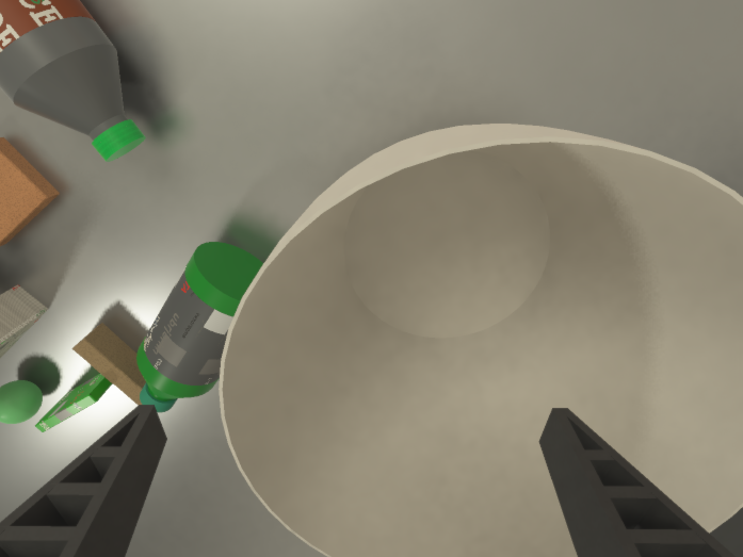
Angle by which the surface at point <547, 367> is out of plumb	13°
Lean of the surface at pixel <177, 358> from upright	86°
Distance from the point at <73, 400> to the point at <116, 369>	5.1 cm
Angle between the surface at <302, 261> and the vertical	12°
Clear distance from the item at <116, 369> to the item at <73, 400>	0.6 cm
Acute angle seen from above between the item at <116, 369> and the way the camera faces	40°
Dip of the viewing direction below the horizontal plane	64°
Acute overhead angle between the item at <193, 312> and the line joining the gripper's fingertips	56°
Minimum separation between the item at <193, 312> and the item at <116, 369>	0.8 cm
